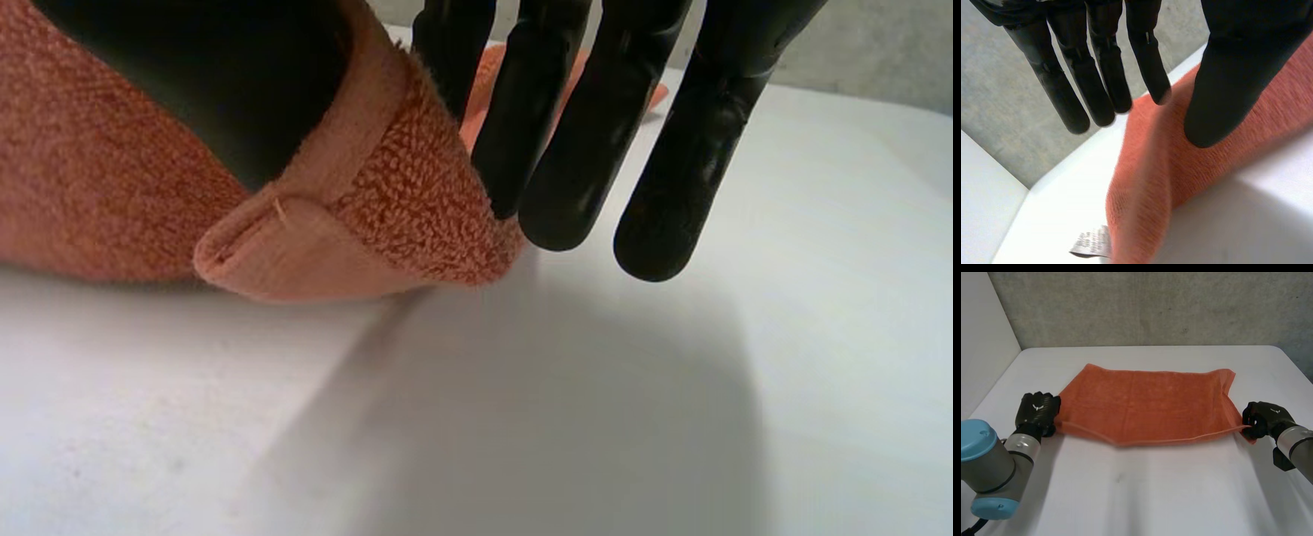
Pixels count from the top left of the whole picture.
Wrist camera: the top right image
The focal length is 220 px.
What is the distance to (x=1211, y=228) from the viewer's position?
146 millimetres

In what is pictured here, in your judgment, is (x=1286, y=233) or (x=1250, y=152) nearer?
(x=1286, y=233)

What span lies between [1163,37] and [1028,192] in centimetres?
60.5

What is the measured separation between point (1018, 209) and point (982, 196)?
8.9 centimetres

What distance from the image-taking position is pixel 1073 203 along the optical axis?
1.085 ft

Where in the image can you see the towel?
(1148, 181)

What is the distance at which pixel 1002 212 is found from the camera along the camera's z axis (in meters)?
0.471

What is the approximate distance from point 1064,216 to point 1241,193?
257 mm

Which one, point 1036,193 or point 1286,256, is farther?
point 1036,193

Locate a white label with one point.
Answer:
(1090,241)

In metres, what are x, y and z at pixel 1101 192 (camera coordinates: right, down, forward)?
(-0.050, 0.081, 0.297)

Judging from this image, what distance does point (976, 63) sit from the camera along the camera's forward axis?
1.805ft

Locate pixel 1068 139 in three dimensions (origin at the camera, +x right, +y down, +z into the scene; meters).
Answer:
(-0.207, 0.018, 0.647)

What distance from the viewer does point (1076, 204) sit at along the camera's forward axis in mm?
321

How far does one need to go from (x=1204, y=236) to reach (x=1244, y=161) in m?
0.069

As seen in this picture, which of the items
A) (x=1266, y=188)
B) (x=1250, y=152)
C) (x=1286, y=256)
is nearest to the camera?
(x=1286, y=256)

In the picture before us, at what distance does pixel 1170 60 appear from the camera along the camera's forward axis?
2.209 feet

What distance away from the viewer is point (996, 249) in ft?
1.268

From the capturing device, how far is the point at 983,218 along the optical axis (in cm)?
41.7
